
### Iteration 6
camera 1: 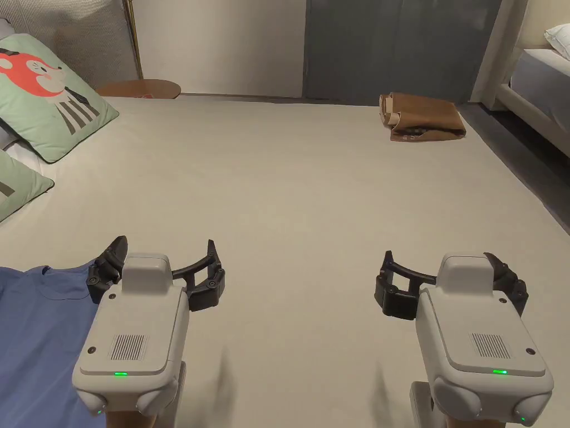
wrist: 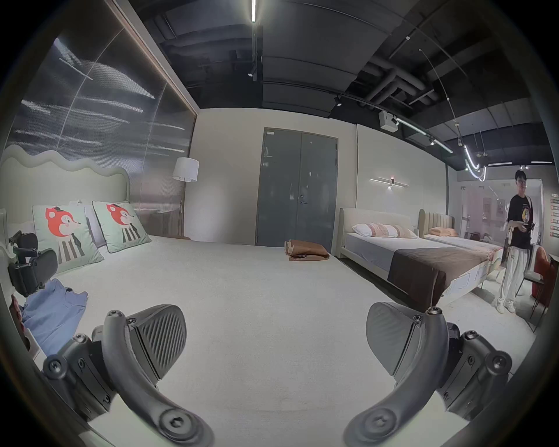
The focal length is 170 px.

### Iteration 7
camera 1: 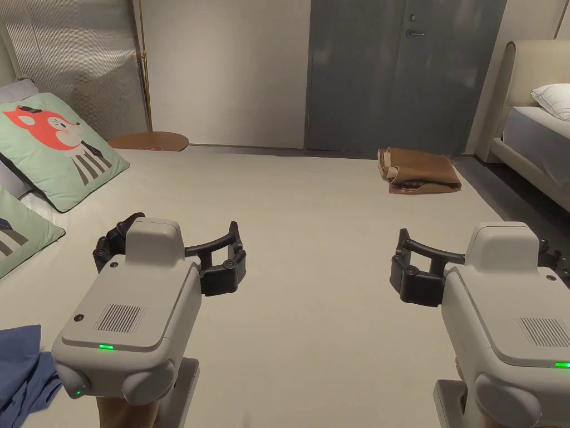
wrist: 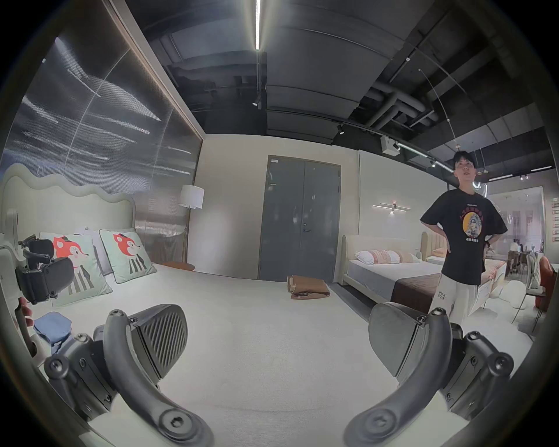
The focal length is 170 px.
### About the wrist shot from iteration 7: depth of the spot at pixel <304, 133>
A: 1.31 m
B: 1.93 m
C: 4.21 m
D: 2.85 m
D: 2.85 m

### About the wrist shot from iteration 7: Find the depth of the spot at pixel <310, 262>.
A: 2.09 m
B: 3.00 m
B: 3.00 m

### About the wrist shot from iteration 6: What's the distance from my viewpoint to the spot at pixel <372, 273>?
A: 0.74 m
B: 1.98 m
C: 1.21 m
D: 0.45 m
B: 1.98 m

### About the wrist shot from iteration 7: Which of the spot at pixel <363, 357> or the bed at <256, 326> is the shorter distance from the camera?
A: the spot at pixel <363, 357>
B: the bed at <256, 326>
A: the spot at pixel <363, 357>

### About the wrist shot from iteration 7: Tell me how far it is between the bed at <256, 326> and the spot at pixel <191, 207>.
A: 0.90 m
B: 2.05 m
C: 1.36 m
B: 2.05 m

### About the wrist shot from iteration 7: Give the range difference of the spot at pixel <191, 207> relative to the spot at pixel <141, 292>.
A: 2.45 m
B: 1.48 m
B: 1.48 m

